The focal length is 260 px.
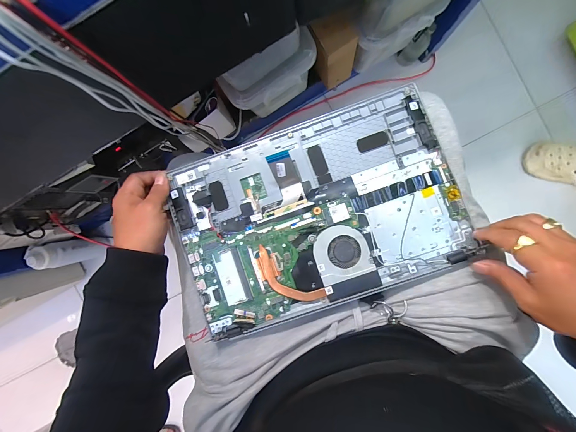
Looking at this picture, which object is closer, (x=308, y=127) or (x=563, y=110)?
(x=308, y=127)

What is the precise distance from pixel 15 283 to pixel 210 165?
887 mm

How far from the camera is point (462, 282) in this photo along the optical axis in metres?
0.329

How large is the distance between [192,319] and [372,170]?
325 millimetres

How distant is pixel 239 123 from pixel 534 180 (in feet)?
3.215

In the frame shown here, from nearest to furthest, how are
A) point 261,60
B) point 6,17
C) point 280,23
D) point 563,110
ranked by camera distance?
point 6,17 → point 280,23 → point 261,60 → point 563,110

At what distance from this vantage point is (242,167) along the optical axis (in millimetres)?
356

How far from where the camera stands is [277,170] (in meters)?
0.329

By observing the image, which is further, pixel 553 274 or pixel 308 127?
pixel 308 127

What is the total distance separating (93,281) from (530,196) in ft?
3.832

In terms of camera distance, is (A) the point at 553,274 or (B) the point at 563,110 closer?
(A) the point at 553,274

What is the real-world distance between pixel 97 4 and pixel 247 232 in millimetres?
265

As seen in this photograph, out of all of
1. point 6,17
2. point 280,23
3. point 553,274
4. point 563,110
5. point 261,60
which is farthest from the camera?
point 563,110

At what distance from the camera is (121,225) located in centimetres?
31.1

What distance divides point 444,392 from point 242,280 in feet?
0.797

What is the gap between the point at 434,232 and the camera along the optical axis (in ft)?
1.088

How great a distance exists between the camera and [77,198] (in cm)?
83.1

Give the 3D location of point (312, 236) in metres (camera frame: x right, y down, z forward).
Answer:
(0.032, 0.026, 0.340)

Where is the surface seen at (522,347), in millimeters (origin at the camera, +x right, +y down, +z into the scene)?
(301, 169, 336)

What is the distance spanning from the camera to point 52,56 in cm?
23.7

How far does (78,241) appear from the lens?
0.899 meters

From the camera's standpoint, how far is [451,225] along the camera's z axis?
329 mm

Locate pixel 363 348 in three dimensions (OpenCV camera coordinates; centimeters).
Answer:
(9.2, 16.2, 31.8)
